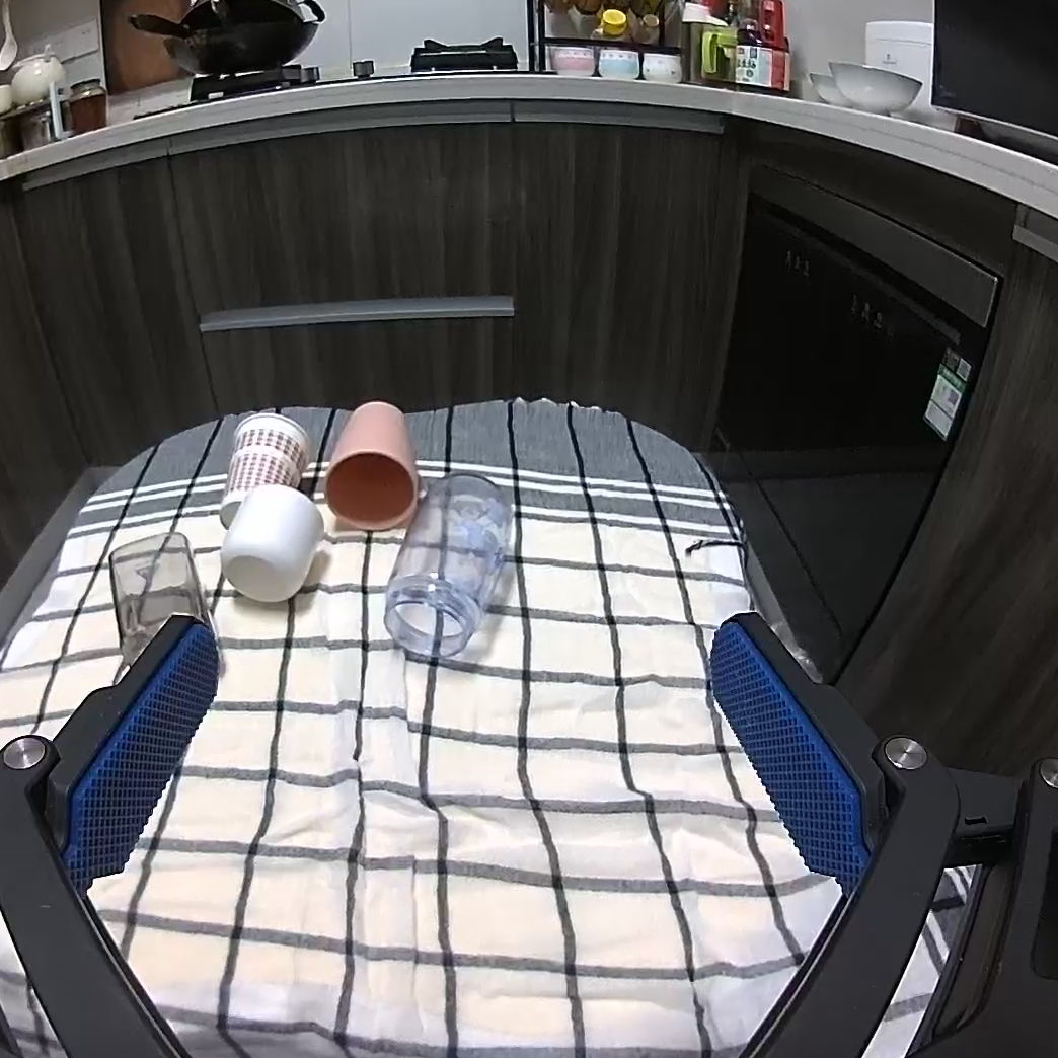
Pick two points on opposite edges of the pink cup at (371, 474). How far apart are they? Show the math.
Actual span ≈ 11.3 cm
Endpoints: (371, 401), (371, 531)
Span in the image = 531 - 401 = 130 px
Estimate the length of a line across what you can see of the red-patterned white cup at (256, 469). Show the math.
Actual span ≈ 6.1 cm
Endpoints: (229, 465), (301, 478)
Span in the image = √((301 - 229)² + (478 - 465)²) = 73 px
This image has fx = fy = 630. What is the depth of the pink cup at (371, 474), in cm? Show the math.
Depth = focal length · actual span / span in the image = 630 · 11.3 / 130 = 54.8 cm
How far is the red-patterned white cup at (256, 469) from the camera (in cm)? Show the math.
Depth = focal length · actual span / span in the image = 630 · 6.1 / 73 = 52.6 cm
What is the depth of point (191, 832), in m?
0.273
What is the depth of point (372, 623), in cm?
41.5
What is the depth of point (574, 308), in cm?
108.3
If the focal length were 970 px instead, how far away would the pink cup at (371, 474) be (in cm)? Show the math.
Depth = focal length · actual span / span in the image = 970 · 11.3 / 130 = 84.3 cm
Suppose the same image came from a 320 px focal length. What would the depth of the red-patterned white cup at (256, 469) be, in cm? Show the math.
Depth = focal length · actual span / span in the image = 320 · 6.1 / 73 = 26.7 cm
